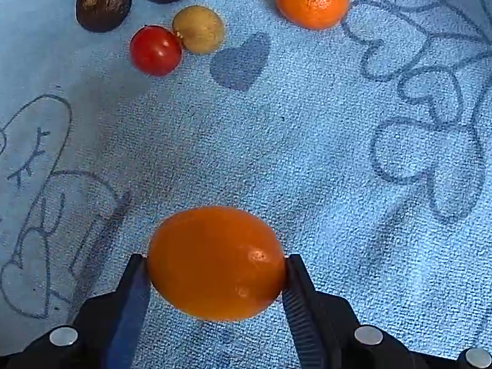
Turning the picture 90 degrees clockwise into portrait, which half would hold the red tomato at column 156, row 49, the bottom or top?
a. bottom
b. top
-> b
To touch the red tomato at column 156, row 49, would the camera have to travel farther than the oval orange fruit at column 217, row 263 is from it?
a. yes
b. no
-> a
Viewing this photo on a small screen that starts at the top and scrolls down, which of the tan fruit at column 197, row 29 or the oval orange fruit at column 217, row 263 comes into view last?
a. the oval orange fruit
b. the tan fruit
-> a
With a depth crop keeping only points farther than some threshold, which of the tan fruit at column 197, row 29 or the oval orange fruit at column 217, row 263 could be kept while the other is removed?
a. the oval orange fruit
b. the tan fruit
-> b
